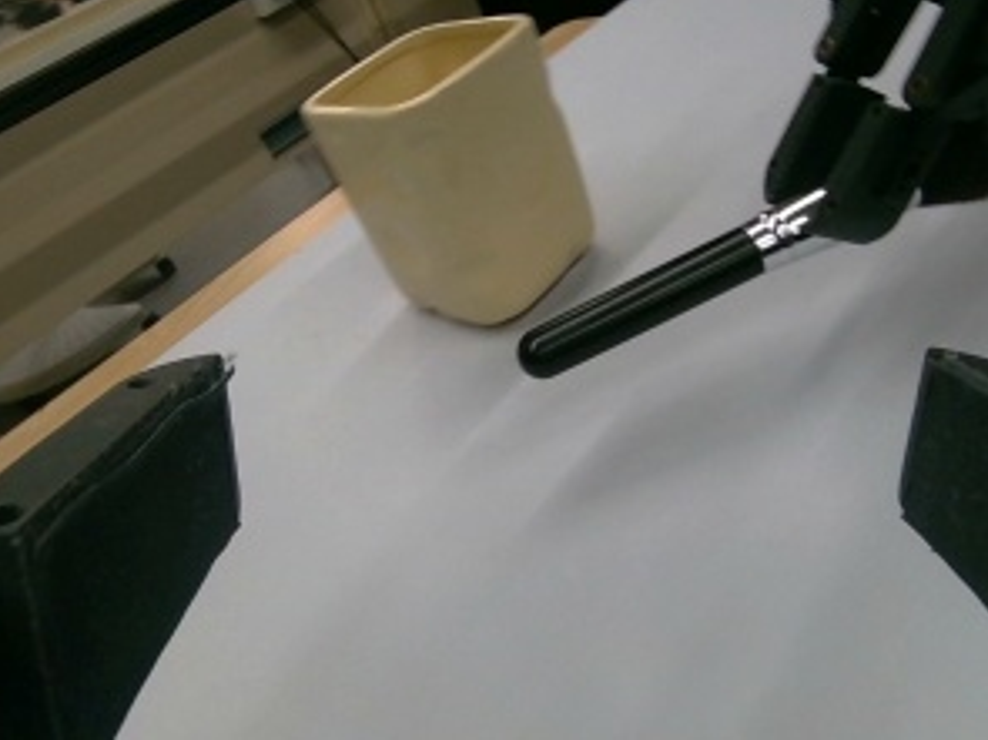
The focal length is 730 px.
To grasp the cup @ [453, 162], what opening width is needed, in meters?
I'd put it at 0.097 meters.
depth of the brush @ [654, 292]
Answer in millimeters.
It's roughly 219 millimeters from the lens.
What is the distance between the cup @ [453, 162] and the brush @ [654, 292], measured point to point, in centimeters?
9.9 centimeters or so.
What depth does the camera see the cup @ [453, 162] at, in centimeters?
27.4 centimeters, roughly.
